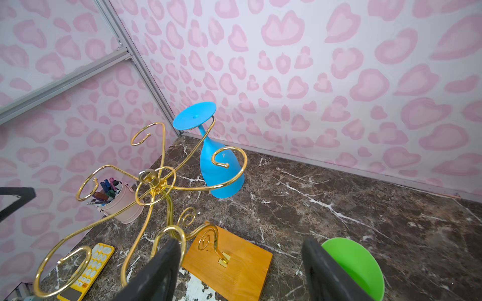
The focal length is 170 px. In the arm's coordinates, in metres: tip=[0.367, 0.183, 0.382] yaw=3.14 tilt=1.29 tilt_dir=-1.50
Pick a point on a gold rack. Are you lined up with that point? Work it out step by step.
Gold rack: pixel (149, 178)
Spot straight below the gripper: below the image
Gap right in the image ≈ -0.134 m
Gap up in the image ≈ 0.108 m
Image right, in the arm's axes = (cos(yaw), sin(yaw)) = (cos(3.14), sin(3.14)) = (-1.000, 0.002)
Image up, in the arm's axes = (-sin(yaw), cos(yaw)) = (-0.002, -1.000)
Move = gap right · image right + gap up · image up = -0.134 · (-1.000, 0.002) + 0.108 · (-0.002, -1.000) = (0.134, -0.108) m
Target = tip + move = (0.367, 0.183) + (0.134, -0.108) = (0.501, 0.075) m
Length of the move = √(0.134² + (-0.108)²) = 0.172 m
Lined up (within 0.02 m)? 0.172 ≥ 0.02, so no
